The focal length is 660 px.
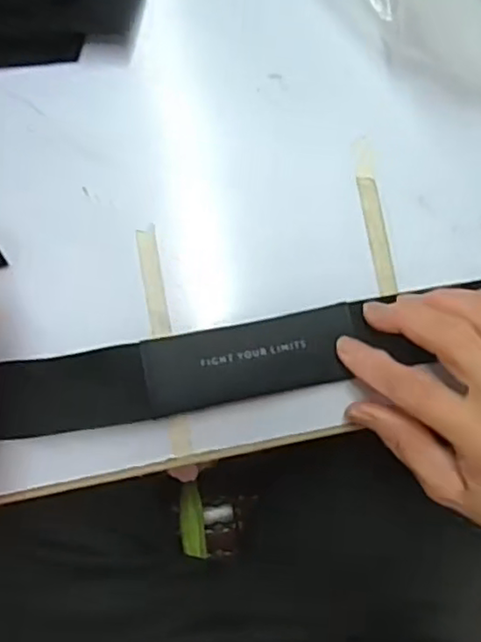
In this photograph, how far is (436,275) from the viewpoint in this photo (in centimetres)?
34.3

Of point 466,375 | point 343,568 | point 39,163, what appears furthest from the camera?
point 343,568

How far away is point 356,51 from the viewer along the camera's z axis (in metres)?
0.341

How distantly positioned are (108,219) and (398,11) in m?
0.183

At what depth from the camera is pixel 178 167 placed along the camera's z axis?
34.1 cm

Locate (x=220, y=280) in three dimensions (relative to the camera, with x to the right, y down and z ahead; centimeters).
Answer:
(-1.0, -2.1, 33.9)

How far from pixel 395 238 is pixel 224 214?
90 mm

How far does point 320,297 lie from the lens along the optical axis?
1.107ft

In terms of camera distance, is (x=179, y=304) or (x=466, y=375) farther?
(x=179, y=304)

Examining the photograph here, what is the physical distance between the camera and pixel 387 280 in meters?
0.338

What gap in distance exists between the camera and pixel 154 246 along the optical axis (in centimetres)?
33.7

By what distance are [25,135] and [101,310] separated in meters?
0.093

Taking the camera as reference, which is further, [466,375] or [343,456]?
[343,456]

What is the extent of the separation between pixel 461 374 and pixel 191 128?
0.597 feet

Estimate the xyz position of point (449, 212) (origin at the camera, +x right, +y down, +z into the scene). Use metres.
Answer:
(0.112, -0.058, 0.344)

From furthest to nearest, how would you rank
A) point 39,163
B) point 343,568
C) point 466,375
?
point 343,568, point 39,163, point 466,375

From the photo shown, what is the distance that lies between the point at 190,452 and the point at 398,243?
0.499ft

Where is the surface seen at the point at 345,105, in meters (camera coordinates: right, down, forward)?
(0.055, -0.111, 0.341)

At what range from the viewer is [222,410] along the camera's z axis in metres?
0.332

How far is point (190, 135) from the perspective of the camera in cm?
34.2

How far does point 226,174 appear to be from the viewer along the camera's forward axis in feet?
1.129

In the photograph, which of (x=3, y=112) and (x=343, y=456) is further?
(x=343, y=456)

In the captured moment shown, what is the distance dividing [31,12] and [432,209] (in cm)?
21.9
